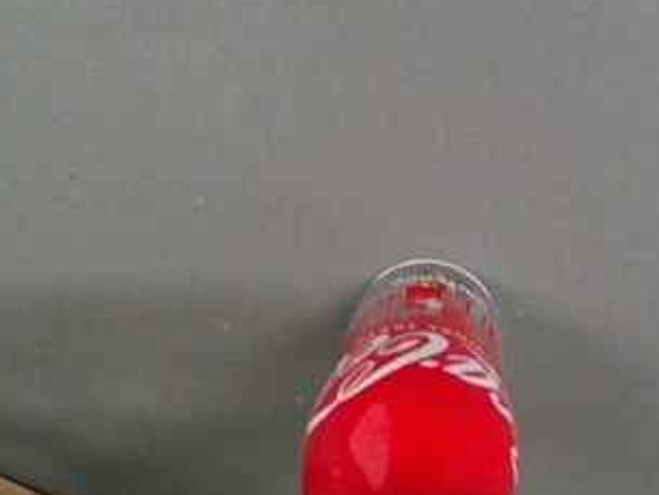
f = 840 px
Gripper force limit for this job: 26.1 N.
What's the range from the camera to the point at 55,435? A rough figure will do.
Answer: The distance between the camera and the point at 55,435 comes out to 33 centimetres.
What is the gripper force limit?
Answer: The gripper force limit is 26.1 N.
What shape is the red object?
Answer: Roughly cylindrical
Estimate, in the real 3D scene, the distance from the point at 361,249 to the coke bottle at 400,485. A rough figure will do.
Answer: From the point at 361,249 to the coke bottle at 400,485 it is 14 centimetres.
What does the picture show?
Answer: A red Coca-Cola container with white lettering is at the bottom of the view against a plain grey surface.
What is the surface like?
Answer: Plain grey surface
